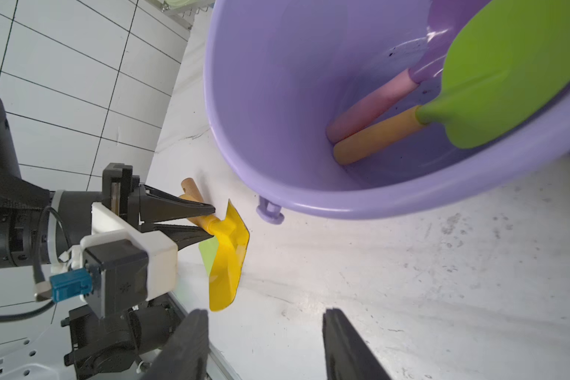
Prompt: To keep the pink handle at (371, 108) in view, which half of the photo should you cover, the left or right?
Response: Left.

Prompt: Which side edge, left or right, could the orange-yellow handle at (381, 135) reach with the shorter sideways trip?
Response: Right.

